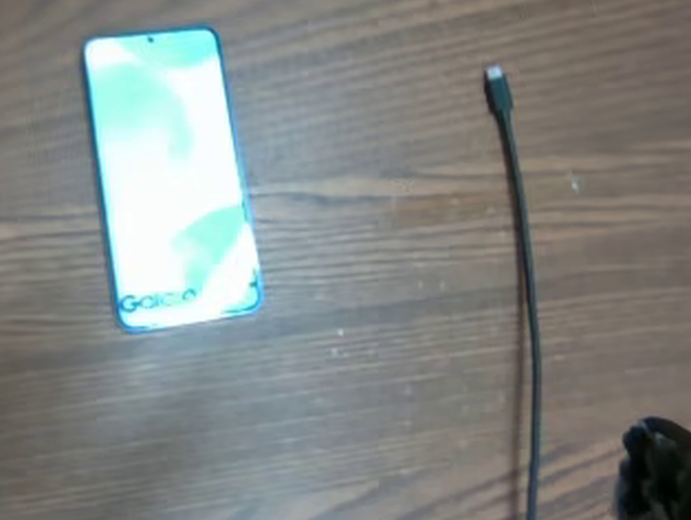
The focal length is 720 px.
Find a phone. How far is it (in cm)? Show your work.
Pixel: (177, 212)
Edges: (153, 34), (192, 322)
Apparent size = √((192 − 153)² + (322 − 34)²) = 291 px
Actual size ≈ 15.6 cm
Depth = focal length × actual size ÷ apparent size = 720 × 15.6 ÷ 291 = 38.6 cm
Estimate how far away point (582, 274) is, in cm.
41.6
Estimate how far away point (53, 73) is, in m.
0.386
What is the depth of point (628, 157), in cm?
43.5
